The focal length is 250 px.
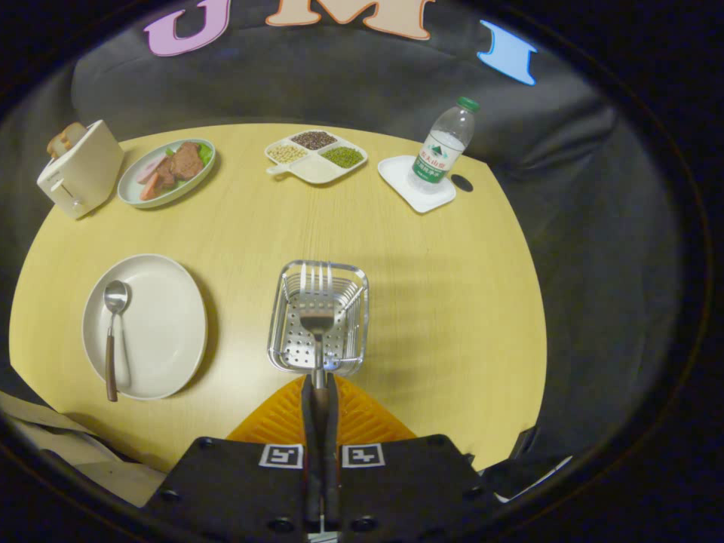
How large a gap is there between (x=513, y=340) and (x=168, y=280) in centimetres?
53.0

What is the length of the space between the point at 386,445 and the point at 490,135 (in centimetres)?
74.6

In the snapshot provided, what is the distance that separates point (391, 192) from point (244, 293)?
12.26 inches

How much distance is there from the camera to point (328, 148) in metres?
0.435

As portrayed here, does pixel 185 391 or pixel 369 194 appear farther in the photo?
pixel 369 194

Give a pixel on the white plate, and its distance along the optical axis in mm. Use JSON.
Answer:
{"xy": [154, 327], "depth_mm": 224}

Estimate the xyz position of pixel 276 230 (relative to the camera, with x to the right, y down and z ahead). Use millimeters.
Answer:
(-122, -70, 339)

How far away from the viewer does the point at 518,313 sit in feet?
1.205

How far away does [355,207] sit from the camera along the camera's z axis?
389mm

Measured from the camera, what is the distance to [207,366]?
0.232 metres

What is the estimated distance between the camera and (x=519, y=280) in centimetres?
39.9

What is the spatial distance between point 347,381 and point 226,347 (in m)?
0.198

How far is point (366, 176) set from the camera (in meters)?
0.432

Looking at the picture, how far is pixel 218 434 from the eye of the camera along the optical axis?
19.5 centimetres

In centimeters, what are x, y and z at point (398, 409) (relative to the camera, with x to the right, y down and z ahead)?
(5.3, 19.4, 26.0)

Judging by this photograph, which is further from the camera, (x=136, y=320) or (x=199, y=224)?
(x=199, y=224)

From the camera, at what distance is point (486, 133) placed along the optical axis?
50.1 cm

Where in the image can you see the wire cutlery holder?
[298, 348]

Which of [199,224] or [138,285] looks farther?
[199,224]
